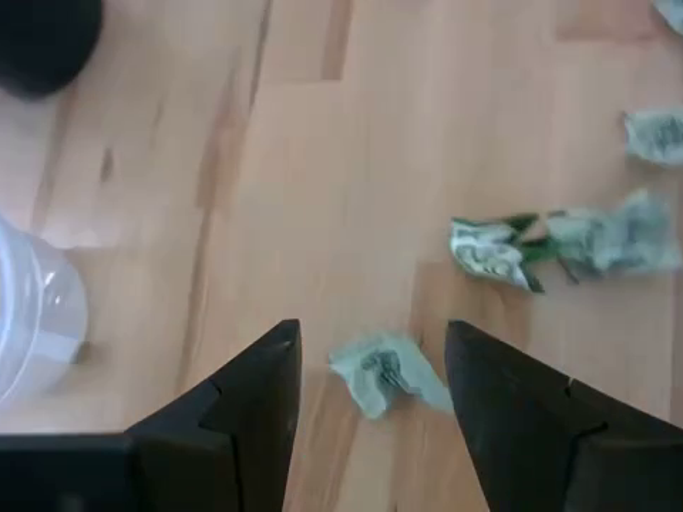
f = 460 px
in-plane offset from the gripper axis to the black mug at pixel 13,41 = Left 17.5 centimetres; up 8.1 centimetres
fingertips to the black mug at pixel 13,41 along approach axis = 16.2 centimetres
